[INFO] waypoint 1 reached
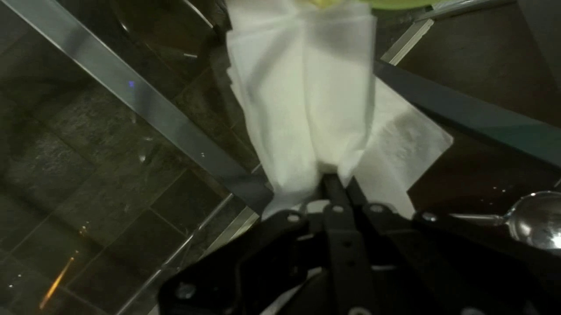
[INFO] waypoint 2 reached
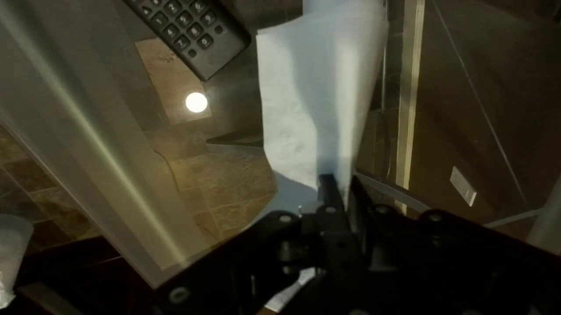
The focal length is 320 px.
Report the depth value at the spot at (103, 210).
The depth is 0.361 m.
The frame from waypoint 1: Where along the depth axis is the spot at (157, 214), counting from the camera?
0.894 m.
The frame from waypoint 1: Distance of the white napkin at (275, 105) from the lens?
I'd say 0.163 m.
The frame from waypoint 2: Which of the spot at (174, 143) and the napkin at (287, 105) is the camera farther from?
The spot at (174, 143) sits farther back.
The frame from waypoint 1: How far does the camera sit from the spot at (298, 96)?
I'd estimate 0.162 m.
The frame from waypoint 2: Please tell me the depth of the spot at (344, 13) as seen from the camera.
Close to 0.144 m.
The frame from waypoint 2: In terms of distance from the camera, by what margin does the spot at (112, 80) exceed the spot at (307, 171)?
Estimated 0.112 m.
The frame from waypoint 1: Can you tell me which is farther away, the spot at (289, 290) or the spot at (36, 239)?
The spot at (36, 239) is further away.
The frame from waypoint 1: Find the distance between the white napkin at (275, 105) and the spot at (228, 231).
Around 0.851 m, point to point.
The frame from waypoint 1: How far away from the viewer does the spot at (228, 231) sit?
Approximately 0.963 m.
